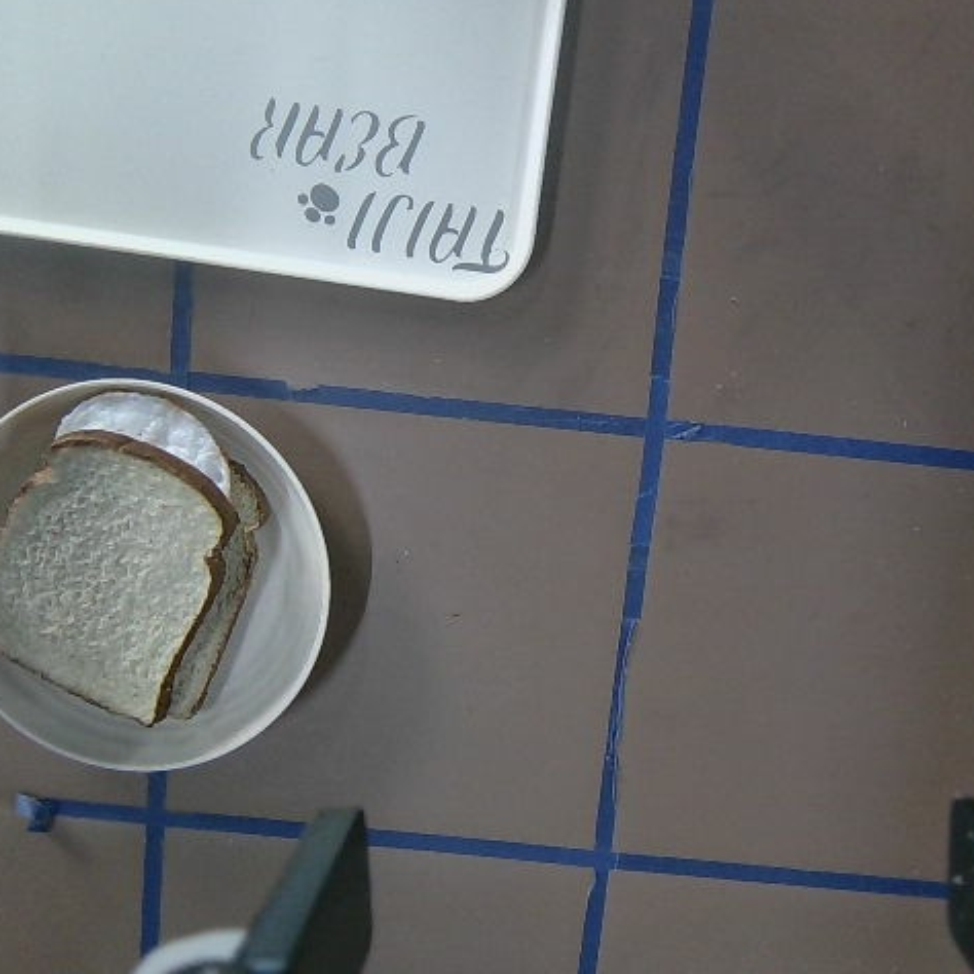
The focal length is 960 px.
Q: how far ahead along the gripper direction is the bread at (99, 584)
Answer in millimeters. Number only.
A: 297
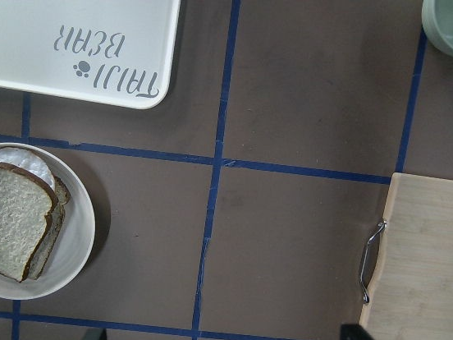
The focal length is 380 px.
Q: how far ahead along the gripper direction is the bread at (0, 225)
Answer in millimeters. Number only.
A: 297
